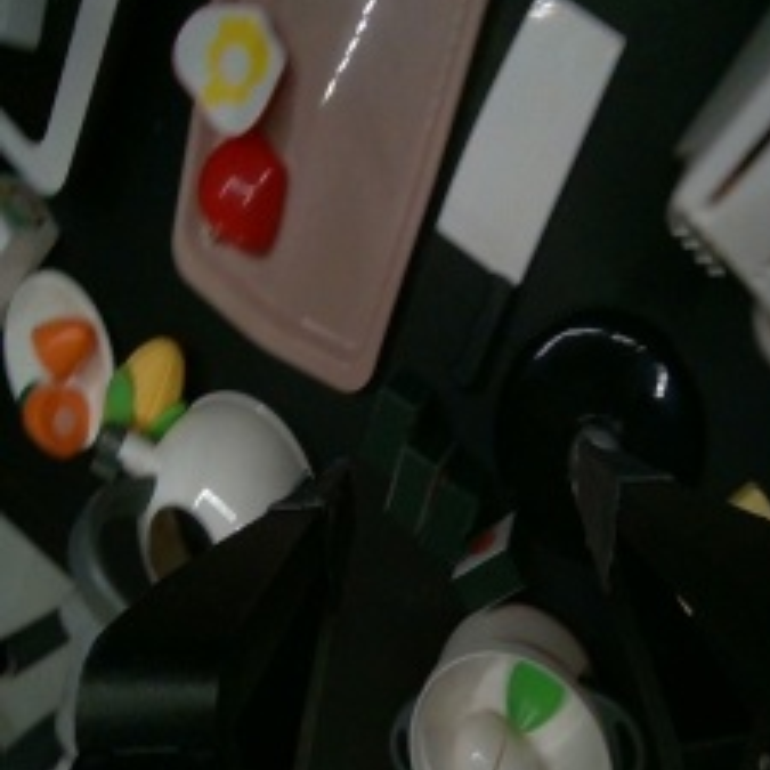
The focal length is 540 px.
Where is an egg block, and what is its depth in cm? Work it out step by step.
Position in the image: (234, 59)
Edge pixels: (188, 95), (272, 35)
Apparent span = √((272 - 188)² + (95 - 35)²) = 103 px
Real span ≈ 5.5 cm
Distance from the camera = focal length × real span / apparent span = 540 × 5.5 / 103 = 28.8 cm
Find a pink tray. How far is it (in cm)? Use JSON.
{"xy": [343, 165], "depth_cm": 32.1}
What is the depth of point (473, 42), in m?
0.28
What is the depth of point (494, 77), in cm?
28.8
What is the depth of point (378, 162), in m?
0.31
